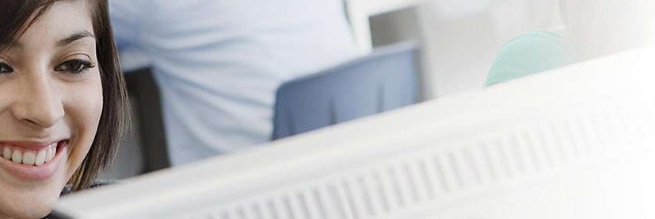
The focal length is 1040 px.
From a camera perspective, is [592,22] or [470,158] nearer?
[470,158]

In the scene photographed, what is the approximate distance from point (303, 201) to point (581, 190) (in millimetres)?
129

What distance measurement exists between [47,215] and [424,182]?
61 cm

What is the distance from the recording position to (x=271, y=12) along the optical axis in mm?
2067

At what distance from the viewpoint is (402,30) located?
3.38 m

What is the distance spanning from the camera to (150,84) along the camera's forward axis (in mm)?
2660

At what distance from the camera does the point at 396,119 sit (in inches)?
17.9

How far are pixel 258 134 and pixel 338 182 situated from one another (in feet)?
5.46

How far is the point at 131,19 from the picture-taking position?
2.08m

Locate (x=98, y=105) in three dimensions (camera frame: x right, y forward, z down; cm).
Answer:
(-21, 95, 0)

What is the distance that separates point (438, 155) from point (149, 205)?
0.42 ft

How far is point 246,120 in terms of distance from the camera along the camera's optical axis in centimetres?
208

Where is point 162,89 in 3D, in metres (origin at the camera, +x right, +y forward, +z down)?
(-0.35, 2.19, -0.04)

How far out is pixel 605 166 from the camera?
0.48 m

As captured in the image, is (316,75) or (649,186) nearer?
(649,186)

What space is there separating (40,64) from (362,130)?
51cm

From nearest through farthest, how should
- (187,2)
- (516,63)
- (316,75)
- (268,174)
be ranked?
(268,174) < (516,63) < (316,75) < (187,2)

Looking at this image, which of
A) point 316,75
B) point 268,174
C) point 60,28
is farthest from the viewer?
point 316,75

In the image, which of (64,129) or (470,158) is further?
(64,129)

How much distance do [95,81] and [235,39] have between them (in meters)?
1.10

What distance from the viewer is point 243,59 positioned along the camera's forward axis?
2.04 meters

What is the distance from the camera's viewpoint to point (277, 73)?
2064 mm

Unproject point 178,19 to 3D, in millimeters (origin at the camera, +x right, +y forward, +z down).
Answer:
(-295, 2046, -178)
